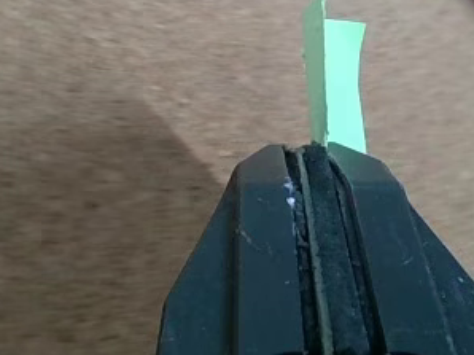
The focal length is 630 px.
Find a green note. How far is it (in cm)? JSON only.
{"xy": [334, 121], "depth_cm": 11.6}
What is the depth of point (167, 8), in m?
0.176
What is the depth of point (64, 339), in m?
0.103
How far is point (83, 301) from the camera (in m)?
0.109
